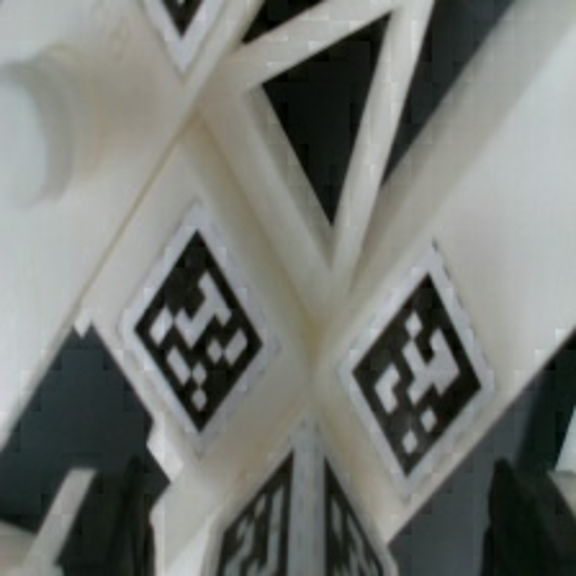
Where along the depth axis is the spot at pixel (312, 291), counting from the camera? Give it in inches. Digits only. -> 3.6
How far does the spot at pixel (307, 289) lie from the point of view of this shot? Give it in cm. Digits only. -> 9.1
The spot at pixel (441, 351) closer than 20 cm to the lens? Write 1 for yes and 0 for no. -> 1
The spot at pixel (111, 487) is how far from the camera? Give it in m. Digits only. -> 0.075
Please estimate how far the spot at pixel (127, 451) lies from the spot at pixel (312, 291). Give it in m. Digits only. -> 0.159
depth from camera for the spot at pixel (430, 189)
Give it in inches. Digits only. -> 3.3
